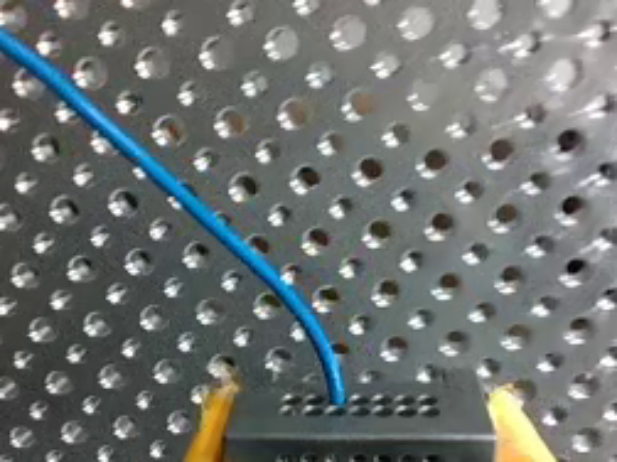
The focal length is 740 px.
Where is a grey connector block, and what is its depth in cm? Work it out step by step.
Position in the image: (404, 441)
Edge pixels: (227, 431), (492, 431)
Span in pixels = 492 - 227 = 265 px
True span ≈ 4.0 cm
Distance = focal length * true span / span in pixels = 740 * 4.0 / 265 = 11.2 cm
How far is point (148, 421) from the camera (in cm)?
26.6
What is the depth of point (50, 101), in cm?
23.1
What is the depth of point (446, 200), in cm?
23.1
